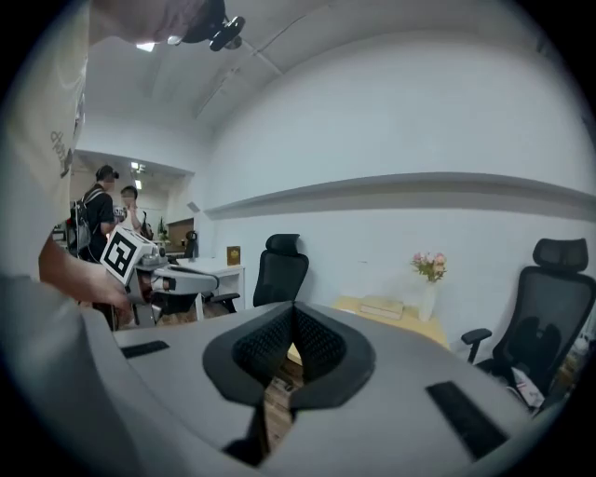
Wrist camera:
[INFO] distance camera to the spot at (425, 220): 658 mm
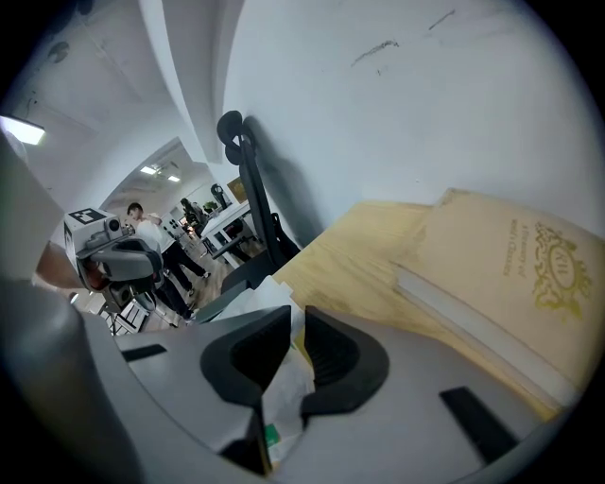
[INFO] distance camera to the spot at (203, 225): 3464 mm
